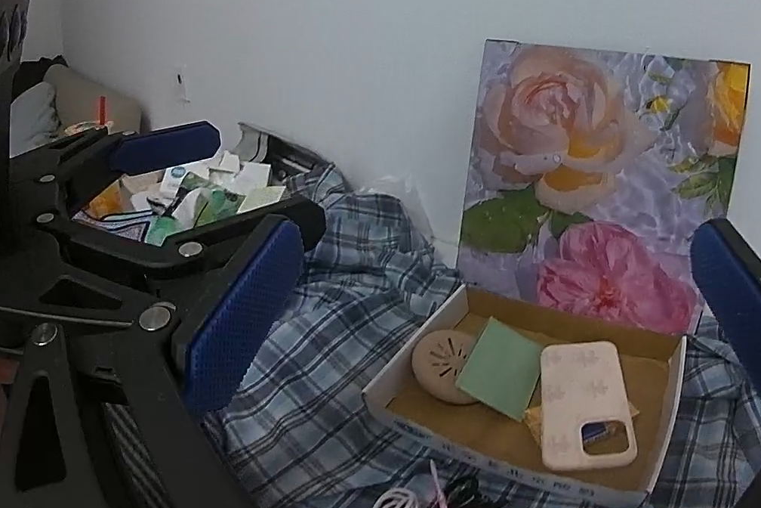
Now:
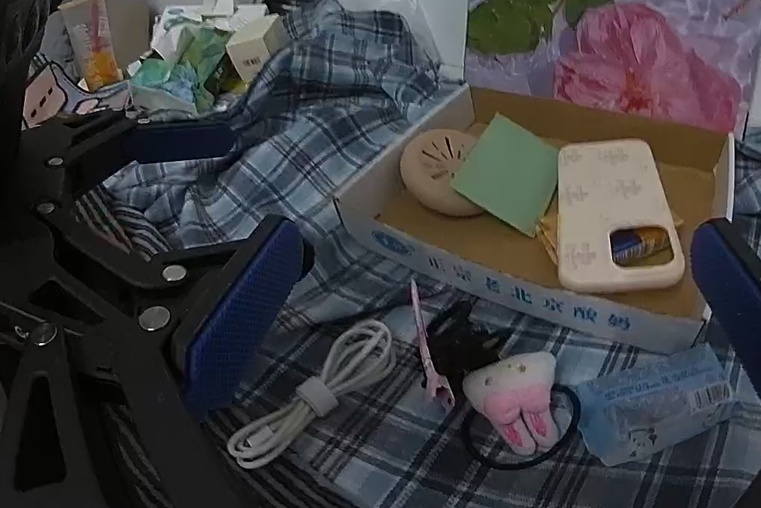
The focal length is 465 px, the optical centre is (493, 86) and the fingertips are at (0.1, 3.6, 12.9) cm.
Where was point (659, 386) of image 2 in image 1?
out of view
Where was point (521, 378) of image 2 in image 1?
out of view
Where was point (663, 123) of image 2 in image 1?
[629, 324]
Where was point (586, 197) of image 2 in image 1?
[564, 396]
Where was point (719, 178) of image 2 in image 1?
[672, 368]
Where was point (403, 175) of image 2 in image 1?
[415, 371]
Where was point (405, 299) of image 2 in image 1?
[423, 469]
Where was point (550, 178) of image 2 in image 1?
[534, 373]
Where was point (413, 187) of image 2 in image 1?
[423, 381]
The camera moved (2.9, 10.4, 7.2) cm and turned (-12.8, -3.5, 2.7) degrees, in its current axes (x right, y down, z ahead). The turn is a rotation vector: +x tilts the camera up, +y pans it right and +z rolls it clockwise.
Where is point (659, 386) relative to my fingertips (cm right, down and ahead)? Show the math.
Match in image 1: out of view, so can't triangulate
Depth by eye: about 16.6 cm
Right of the camera: about 7.4 cm
Down from the camera: about 13.4 cm
Offset = (right, down, depth) - fingertips = (7.4, 13.4, 16.6) - (0.1, 3.6, 12.9) = (7.3, 9.8, 3.7) cm
Between the fingers? no
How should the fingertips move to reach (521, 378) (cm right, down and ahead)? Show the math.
Match in image 1: out of view, so can't triangulate
Depth by eye: about 18.1 cm
Right of the camera: about 1.2 cm
Down from the camera: about 13.3 cm
Offset = (right, down, depth) - fingertips = (1.2, 13.3, 18.1) - (0.1, 3.6, 12.9) = (1.1, 9.7, 5.2) cm
Between the fingers? no
